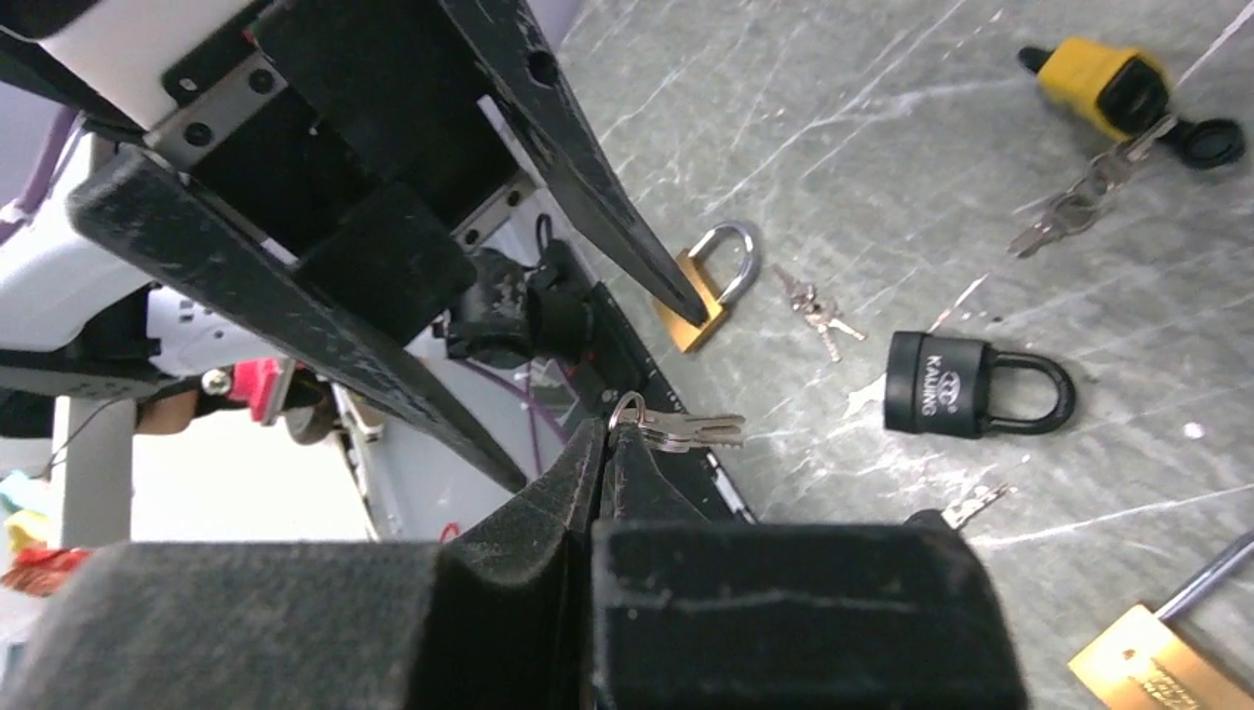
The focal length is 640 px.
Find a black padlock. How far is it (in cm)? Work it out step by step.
Position in the image: (942, 369)
Edge pixels: (975, 438), (986, 344)
Apparent size = √((986 − 975)² + (438 − 344)²) = 95 px
Physical size ≈ 4.9 cm
Depth = focal length × physical size / apparent size = 640 × 4.9 / 95 = 33.0 cm
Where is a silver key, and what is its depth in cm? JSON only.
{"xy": [960, 511], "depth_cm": 35.0}
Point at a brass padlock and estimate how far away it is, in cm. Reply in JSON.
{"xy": [743, 228], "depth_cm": 47.2}
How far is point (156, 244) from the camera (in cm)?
14.3
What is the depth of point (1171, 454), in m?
0.286
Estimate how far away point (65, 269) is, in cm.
31.1
